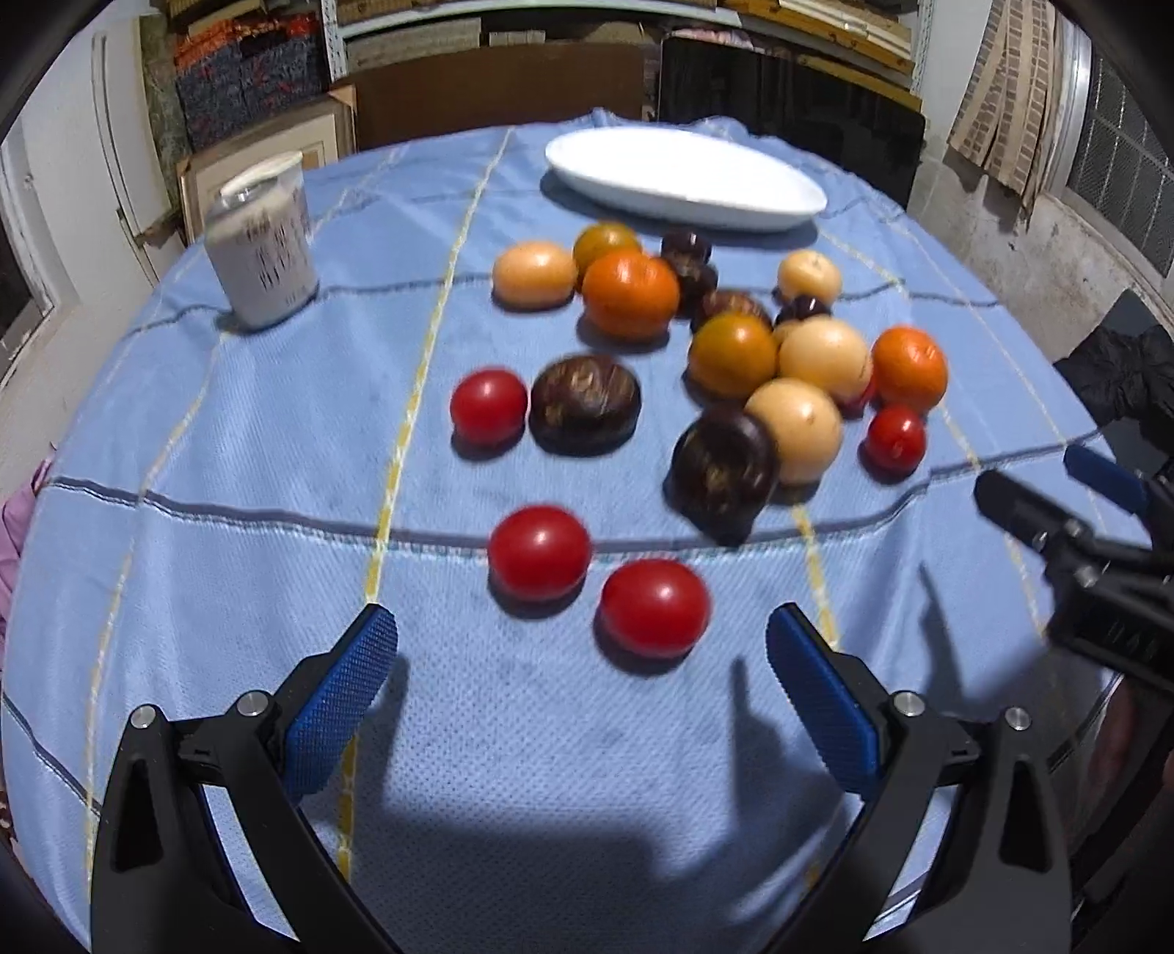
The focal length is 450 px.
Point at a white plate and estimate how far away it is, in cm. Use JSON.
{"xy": [682, 177], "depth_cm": 36.1}
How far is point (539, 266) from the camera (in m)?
0.210
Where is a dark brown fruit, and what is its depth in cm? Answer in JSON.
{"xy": [585, 402], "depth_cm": 16.5}
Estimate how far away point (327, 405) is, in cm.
19.0
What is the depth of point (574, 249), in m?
0.221
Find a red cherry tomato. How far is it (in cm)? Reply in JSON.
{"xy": [654, 604], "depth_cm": 11.6}
